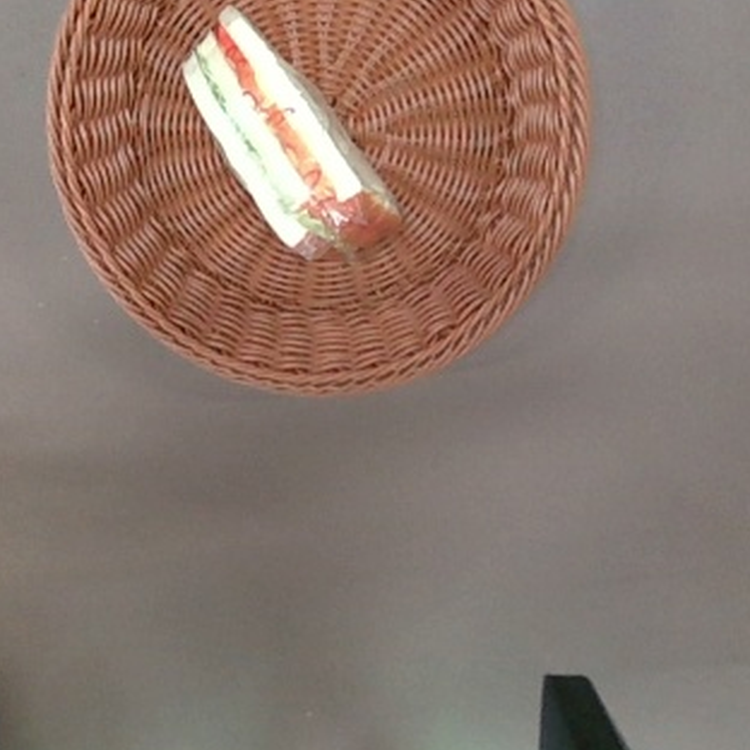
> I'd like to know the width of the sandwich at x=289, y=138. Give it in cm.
5.5cm
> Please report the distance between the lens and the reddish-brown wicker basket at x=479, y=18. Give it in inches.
20.3in
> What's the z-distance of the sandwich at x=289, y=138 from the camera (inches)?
17.9in
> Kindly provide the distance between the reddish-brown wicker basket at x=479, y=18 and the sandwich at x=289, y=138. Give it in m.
0.144m
